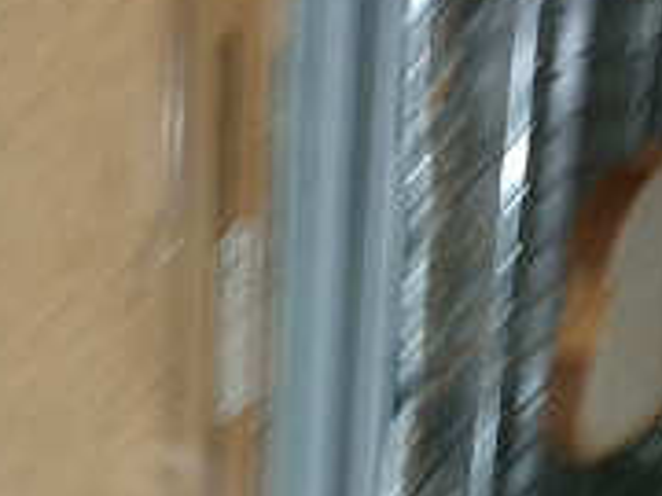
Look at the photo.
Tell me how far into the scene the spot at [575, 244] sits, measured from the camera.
It's 360 mm away.
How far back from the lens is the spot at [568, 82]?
It's 443 mm away.
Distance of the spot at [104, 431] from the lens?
411 mm or so.
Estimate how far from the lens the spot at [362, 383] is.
I'd estimate 385 mm.
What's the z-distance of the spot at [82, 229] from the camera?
Approximately 383 mm.
